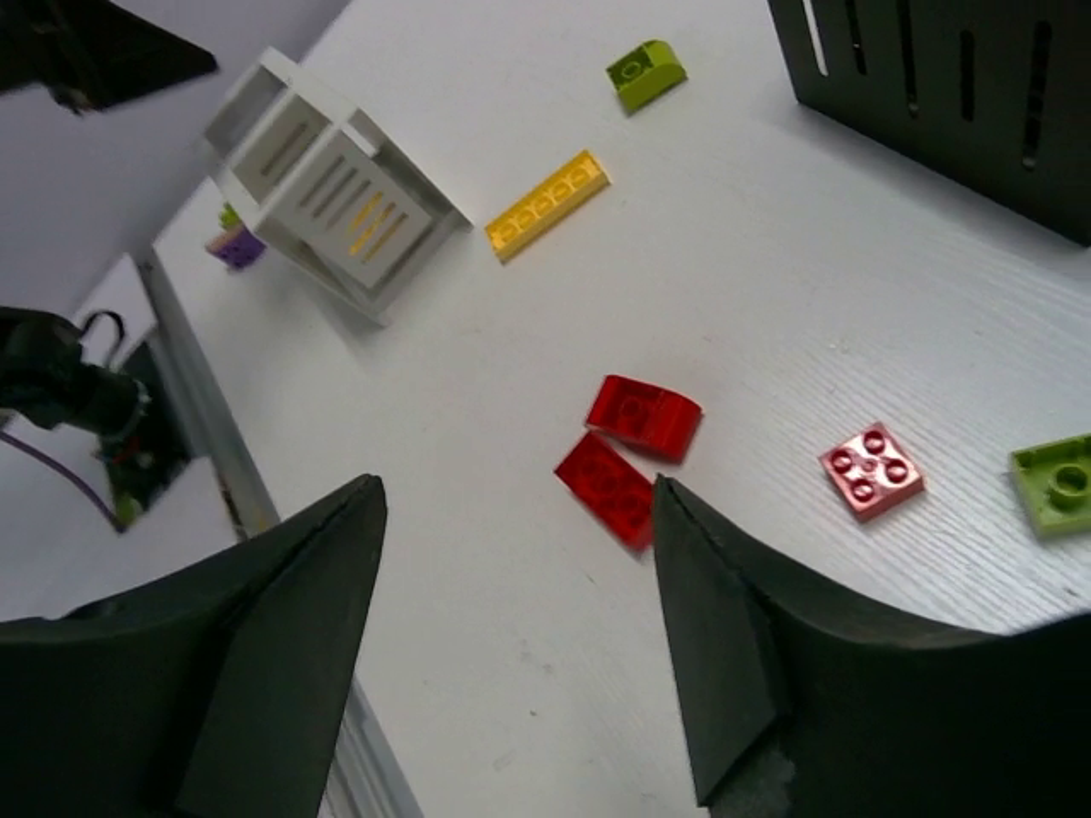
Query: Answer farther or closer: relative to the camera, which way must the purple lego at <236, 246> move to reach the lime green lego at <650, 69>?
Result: closer
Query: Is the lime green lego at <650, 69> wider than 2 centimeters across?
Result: yep
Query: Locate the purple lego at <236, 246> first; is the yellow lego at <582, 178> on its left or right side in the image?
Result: right
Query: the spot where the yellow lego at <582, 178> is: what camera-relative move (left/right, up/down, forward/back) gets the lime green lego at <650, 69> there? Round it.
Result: left 5 centimeters, then down 7 centimeters, then forward 1 centimeter
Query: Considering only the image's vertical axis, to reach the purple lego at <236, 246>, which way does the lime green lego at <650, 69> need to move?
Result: down
